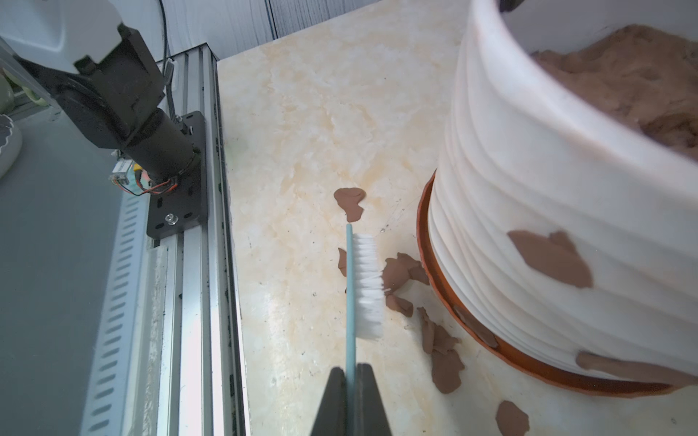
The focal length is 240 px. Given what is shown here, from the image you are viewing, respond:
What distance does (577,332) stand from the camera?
106mm

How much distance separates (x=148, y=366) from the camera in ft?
0.736

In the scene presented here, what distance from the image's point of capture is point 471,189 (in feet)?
0.344

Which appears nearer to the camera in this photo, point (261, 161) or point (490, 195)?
point (490, 195)

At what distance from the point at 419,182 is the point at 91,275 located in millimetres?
385

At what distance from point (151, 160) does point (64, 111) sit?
0.073m

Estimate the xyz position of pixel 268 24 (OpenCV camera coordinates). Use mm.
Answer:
(-157, -389, 501)

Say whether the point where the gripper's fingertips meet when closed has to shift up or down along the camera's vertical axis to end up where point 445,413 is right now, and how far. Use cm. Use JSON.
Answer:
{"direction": "down", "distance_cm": 7.3}

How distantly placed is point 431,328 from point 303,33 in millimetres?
507

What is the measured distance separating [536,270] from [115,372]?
1.103ft

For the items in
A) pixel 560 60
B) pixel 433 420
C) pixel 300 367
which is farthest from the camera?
pixel 300 367

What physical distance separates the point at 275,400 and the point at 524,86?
0.774ft

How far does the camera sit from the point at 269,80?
402mm

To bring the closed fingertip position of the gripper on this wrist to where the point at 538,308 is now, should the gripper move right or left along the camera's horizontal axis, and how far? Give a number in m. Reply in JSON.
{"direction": "right", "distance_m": 0.086}

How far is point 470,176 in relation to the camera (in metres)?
0.102

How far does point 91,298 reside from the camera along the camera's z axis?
267 mm

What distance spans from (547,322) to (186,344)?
275mm

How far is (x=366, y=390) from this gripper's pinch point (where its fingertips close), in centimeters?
2.0

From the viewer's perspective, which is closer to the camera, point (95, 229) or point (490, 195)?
point (490, 195)

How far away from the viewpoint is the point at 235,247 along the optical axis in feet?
0.876

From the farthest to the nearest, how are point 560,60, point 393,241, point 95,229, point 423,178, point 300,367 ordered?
1. point 95,229
2. point 423,178
3. point 393,241
4. point 300,367
5. point 560,60

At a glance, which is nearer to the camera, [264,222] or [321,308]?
[321,308]

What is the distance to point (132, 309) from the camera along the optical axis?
253 millimetres

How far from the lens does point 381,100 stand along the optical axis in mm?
330

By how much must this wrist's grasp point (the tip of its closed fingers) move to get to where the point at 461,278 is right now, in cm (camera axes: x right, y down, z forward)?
(6.9, -2.2, 5.3)

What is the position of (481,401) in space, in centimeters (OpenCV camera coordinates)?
(9.7, 11.5, 17.3)

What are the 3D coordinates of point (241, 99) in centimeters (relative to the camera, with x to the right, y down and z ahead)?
(-16.5, -19.0, 39.0)
